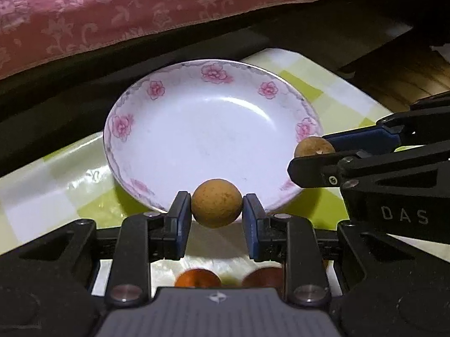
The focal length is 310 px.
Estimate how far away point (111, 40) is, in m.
0.27
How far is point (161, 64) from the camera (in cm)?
31.0
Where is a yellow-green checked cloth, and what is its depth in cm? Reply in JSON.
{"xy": [68, 185], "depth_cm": 24.2}
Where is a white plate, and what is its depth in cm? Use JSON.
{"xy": [194, 122], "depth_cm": 29.6}
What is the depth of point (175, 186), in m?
0.24
